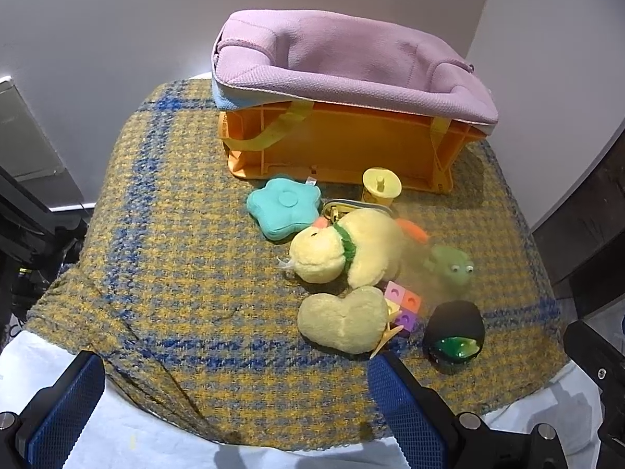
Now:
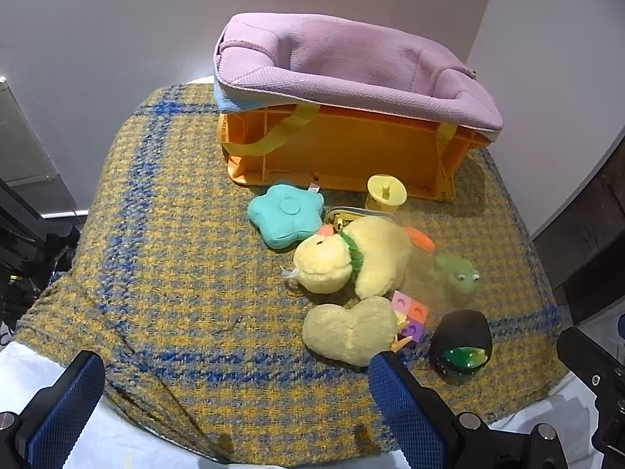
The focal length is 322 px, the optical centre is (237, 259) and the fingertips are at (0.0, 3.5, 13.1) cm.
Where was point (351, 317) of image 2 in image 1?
[343, 306]
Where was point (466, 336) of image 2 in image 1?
[459, 326]
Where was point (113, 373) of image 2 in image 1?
[118, 359]
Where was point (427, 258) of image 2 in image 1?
[423, 249]
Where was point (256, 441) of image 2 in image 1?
[252, 424]
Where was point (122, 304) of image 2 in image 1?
[127, 294]
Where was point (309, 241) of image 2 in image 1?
[304, 233]
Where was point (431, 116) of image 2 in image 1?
[425, 111]
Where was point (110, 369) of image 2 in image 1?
[115, 355]
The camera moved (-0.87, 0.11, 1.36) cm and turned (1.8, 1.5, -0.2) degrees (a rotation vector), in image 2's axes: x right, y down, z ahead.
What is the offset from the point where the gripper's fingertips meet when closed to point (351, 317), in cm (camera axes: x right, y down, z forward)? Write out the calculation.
In image 1: (343, 306)
Lens distortion: too large to triangulate
Depth ~ 23.3 cm
Right of the camera ~ 8.7 cm
Down from the camera ~ 4.4 cm
From the fingertips = (right, down, depth) - fingertips = (8.7, 4.4, 23.3) - (0.0, 3.5, 13.1) = (8.7, 0.9, 10.2) cm
Between the fingers? no
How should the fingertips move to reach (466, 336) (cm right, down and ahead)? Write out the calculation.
In image 1: (459, 326)
Lens distortion: too large to triangulate
Depth ~ 21.6 cm
Right of the camera ~ 19.3 cm
Down from the camera ~ 6.5 cm
From the fingertips = (right, down, depth) - fingertips = (19.3, 6.5, 21.6) - (0.0, 3.5, 13.1) = (19.3, 3.0, 8.5) cm
Between the fingers? no
